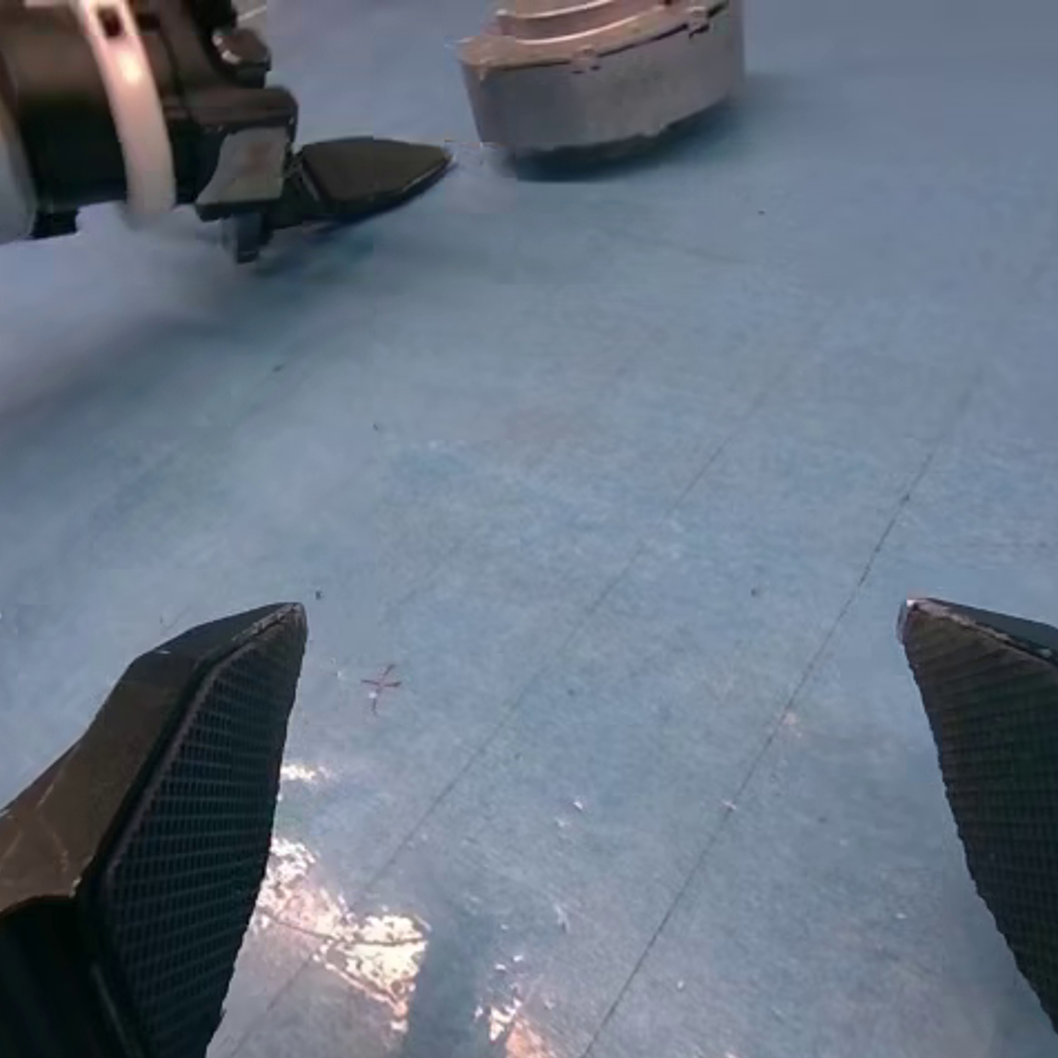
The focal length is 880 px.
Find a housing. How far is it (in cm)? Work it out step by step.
Pixel: (603, 67)
Edges: (465, 83), (736, 83)
Apparent size = 736 - 465 = 271 px
True size ≈ 9.3 cm
Depth = focal length × true size / apparent size = 880 × 9.3 / 271 = 30.2 cm
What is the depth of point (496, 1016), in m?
0.122
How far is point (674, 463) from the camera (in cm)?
19.8
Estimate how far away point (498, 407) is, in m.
0.230
